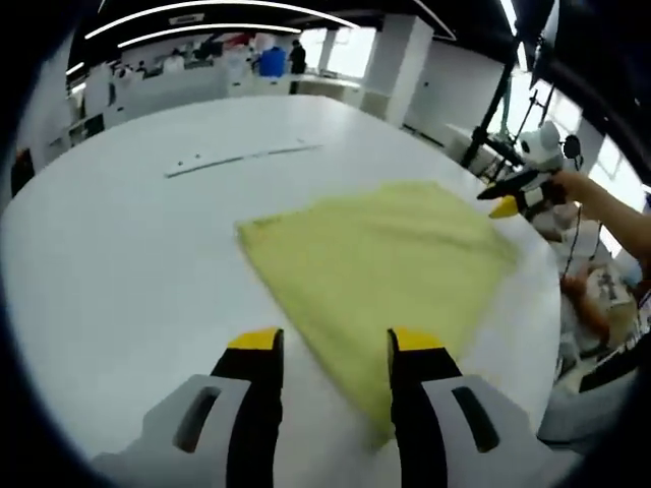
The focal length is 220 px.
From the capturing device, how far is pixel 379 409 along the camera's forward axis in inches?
4.31

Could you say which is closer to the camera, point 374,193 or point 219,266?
point 219,266

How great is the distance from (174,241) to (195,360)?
119mm

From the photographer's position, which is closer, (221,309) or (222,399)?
(222,399)

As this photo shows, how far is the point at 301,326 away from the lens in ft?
0.47

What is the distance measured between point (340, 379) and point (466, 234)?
0.907ft

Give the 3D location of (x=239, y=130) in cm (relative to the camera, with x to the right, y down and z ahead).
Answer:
(-20.4, -23.2, 39.0)

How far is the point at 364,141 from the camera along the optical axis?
479mm

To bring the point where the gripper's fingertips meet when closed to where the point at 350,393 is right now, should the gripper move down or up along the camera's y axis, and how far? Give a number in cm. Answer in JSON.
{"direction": "down", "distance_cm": 5.2}

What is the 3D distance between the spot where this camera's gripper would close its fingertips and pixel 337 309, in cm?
3.6

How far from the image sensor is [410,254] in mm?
224

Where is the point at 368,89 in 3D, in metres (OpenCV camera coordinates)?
(0.513, -2.248, 2.677)

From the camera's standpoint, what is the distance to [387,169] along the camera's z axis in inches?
15.00

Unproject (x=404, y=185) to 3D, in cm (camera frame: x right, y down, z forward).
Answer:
(11.8, -9.0, 34.5)

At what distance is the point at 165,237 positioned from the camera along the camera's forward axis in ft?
0.55

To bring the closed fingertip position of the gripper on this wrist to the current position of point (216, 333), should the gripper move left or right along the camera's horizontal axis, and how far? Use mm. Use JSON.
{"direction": "left", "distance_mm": 81}

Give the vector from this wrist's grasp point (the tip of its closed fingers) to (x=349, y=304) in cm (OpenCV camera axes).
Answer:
(1.4, 0.2, 4.2)

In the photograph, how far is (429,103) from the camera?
12.189ft

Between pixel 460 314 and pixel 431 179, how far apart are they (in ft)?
1.03

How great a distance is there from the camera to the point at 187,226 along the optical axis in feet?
0.61

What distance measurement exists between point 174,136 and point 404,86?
4.30 metres

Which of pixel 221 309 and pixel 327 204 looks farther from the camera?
pixel 327 204

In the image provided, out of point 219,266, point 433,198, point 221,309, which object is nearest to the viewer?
point 221,309

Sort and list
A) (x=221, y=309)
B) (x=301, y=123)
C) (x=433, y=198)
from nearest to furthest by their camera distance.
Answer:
(x=221, y=309) < (x=433, y=198) < (x=301, y=123)

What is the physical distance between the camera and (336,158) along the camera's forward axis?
14.47 inches

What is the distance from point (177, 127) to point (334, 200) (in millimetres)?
469

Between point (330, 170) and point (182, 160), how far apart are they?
0.25 meters
